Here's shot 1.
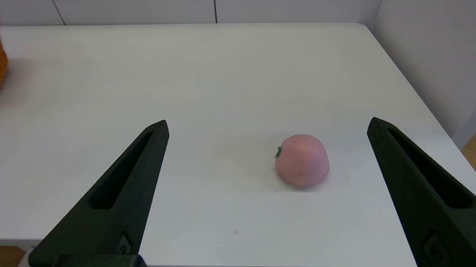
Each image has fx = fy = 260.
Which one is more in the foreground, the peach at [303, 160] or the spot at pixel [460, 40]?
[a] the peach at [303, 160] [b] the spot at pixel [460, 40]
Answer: a
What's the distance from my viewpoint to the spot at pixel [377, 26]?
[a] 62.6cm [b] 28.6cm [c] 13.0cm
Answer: a
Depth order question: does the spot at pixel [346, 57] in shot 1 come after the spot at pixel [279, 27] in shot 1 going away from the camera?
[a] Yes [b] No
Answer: b
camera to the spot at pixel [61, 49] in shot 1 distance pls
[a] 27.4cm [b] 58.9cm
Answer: b
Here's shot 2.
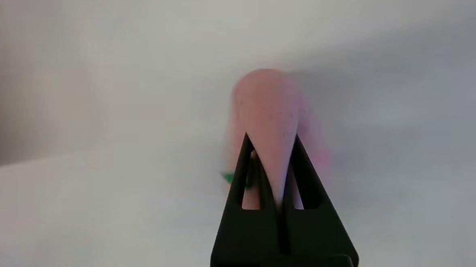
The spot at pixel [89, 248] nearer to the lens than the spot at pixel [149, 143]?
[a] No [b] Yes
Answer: a
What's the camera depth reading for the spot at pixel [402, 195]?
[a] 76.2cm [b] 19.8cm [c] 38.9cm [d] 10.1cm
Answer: b
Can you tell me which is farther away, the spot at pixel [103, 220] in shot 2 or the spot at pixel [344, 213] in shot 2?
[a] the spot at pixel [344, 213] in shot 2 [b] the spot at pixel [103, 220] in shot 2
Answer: b
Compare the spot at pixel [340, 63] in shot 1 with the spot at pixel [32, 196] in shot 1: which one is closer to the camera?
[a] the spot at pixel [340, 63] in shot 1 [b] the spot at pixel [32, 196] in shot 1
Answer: b
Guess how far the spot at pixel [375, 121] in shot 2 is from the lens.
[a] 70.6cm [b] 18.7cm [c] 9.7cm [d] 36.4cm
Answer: b
